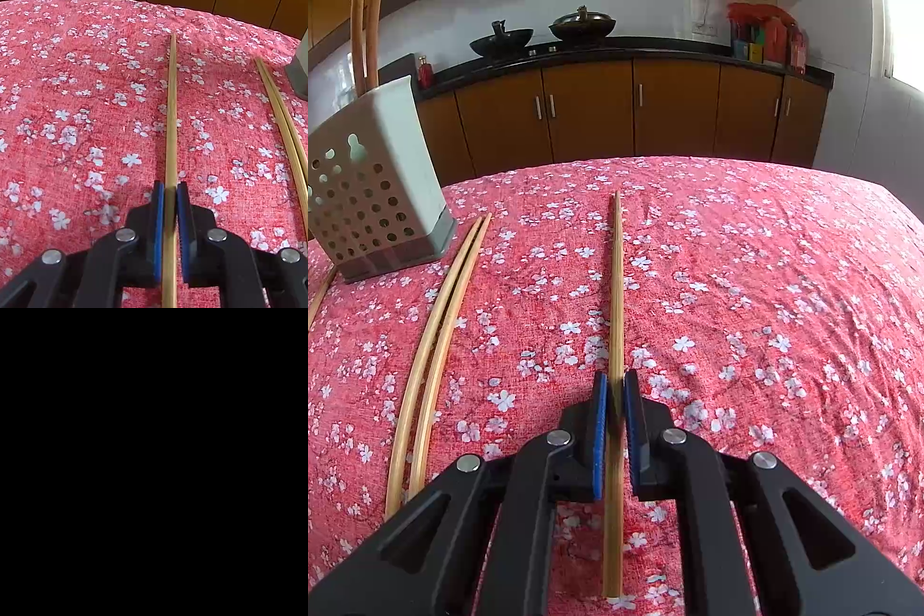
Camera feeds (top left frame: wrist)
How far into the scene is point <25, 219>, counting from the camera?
112 mm
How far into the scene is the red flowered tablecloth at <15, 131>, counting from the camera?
141 mm
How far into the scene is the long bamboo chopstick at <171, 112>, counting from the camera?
163 mm
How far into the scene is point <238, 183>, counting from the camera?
140 mm
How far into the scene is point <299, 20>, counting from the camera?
1077 mm
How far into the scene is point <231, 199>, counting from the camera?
134 mm
